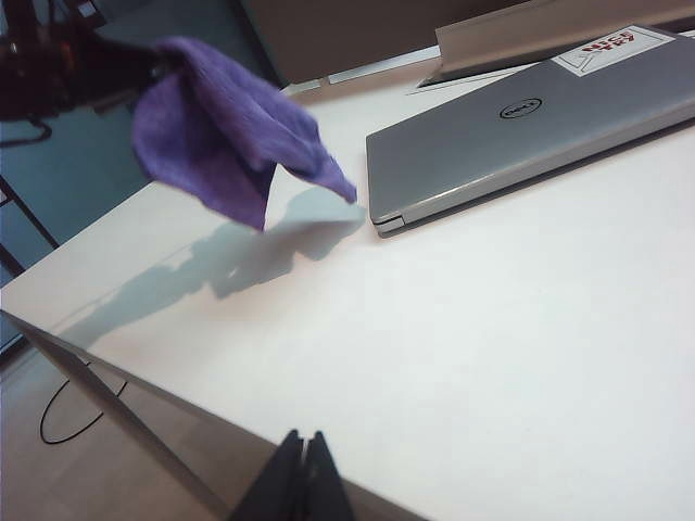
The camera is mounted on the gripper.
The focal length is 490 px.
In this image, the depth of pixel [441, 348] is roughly 30 cm.
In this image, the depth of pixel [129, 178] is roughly 319 cm.
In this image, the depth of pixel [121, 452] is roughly 156 cm.
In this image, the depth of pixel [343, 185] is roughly 44 cm.
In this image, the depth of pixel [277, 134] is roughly 39 cm.
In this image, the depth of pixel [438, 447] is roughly 24 cm.
